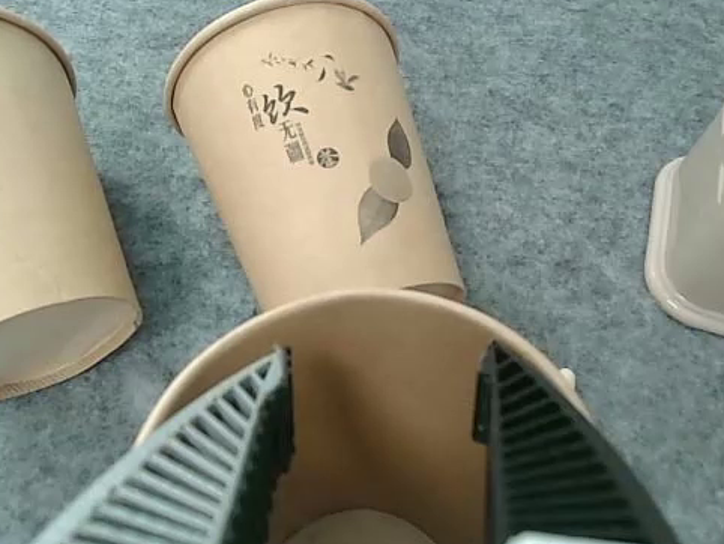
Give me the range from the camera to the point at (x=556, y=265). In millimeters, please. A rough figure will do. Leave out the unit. 234
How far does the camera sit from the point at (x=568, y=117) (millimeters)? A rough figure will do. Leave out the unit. 268
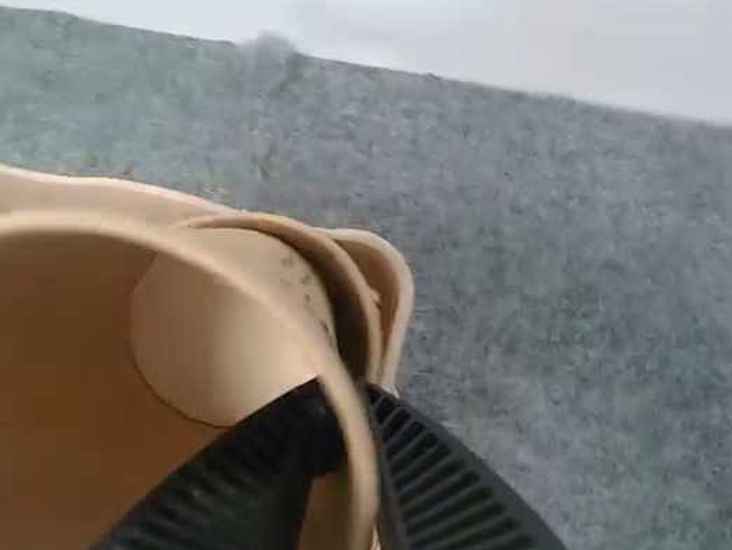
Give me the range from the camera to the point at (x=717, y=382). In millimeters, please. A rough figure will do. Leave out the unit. 298
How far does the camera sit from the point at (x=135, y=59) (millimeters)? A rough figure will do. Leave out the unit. 395
